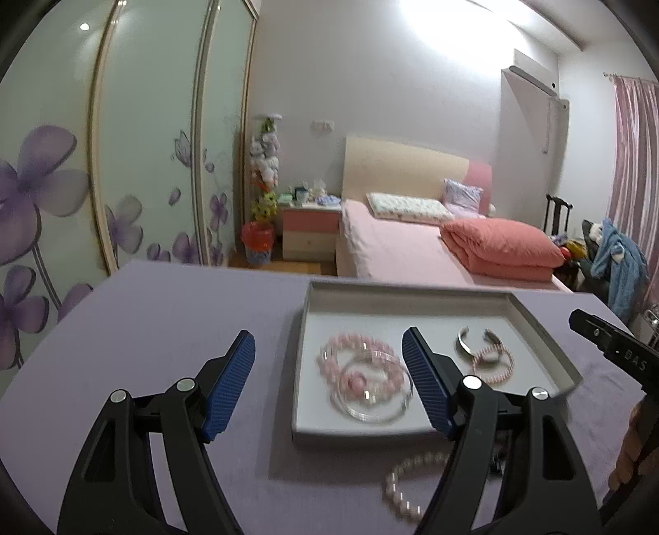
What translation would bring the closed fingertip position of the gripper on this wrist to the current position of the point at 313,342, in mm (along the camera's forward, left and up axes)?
(141, 17, -47)

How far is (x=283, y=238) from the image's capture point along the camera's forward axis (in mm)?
1992

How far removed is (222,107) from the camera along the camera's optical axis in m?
1.36

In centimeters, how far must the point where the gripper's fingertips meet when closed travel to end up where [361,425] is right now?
11.5

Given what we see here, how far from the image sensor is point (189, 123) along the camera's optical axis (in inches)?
41.25

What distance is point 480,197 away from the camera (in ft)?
6.62

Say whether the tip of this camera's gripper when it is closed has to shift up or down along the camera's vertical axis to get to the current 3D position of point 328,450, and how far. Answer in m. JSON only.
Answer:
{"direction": "down", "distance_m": 0.108}

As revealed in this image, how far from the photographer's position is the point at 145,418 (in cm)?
5.2

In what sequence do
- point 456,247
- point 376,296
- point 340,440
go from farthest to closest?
1. point 456,247
2. point 376,296
3. point 340,440

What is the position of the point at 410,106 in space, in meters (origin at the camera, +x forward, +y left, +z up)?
(1.808, -0.709, 1.403)

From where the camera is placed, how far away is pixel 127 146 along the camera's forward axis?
2.070 ft

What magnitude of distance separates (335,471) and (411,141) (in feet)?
7.59

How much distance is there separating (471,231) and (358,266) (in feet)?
2.13

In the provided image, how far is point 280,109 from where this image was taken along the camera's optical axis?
1818 millimetres

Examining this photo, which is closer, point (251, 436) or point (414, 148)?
point (251, 436)

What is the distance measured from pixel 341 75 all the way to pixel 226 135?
108.1 cm

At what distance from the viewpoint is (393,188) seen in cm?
206.9

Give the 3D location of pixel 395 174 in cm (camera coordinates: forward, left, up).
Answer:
(202.1, -56.6, 79.3)

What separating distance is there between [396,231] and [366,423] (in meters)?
1.48

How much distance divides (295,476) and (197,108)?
154.2 centimetres

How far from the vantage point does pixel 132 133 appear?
2.085 feet

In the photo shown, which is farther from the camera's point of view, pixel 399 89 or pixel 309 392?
pixel 399 89

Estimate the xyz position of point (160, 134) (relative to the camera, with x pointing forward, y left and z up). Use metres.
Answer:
(0.828, 0.750, 0.590)

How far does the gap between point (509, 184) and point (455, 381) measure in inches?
113.35

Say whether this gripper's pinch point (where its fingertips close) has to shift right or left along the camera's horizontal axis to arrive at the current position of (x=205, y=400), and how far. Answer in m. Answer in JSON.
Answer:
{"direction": "left", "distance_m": 0.038}

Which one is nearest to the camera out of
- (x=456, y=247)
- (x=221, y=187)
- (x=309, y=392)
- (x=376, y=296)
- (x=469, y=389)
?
(x=469, y=389)

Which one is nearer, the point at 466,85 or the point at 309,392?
the point at 309,392
